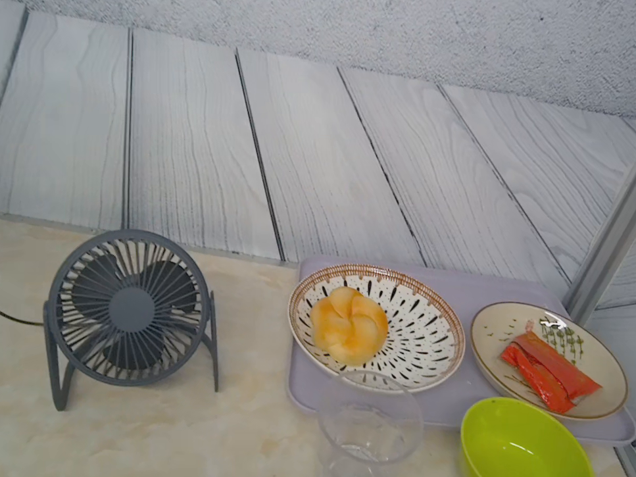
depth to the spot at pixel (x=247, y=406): 41.2 centimeters
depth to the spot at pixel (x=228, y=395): 41.9 centimeters
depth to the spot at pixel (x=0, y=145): 63.4 centimeters
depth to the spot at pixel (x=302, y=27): 68.4 centimeters
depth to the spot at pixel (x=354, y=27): 68.6 centimeters
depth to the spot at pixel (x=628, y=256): 58.3 centimeters
